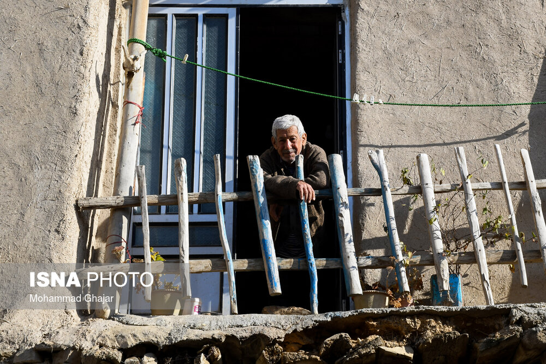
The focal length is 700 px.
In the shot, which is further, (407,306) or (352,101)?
(352,101)

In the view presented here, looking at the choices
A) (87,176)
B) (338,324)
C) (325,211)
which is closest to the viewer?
(338,324)

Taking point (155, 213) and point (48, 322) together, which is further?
point (155, 213)

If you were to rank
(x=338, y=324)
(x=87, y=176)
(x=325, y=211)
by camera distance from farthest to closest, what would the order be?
(x=325, y=211), (x=87, y=176), (x=338, y=324)

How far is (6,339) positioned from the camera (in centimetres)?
429

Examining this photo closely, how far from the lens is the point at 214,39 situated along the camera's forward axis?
19.2 ft

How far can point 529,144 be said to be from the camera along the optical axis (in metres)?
5.32

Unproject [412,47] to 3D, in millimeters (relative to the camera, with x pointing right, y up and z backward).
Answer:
(1106, 1065, -5527)

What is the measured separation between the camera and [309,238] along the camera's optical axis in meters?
4.49

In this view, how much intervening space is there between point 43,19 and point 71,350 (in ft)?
8.30

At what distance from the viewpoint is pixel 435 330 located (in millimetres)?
4027

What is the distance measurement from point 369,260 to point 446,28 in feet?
7.16

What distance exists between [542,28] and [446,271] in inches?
94.3

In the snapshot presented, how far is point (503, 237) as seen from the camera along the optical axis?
16.0 feet

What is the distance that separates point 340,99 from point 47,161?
7.75 ft

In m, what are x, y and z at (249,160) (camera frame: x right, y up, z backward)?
(-0.16, 0.15, -4.65)

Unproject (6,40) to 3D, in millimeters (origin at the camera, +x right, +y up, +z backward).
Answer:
(-1990, 1059, -5199)

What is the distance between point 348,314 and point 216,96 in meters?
2.39

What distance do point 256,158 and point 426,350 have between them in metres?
1.62

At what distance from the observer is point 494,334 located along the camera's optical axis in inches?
155

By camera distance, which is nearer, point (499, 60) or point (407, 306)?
point (407, 306)

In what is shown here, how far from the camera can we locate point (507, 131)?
535cm

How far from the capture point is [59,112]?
4.96 meters
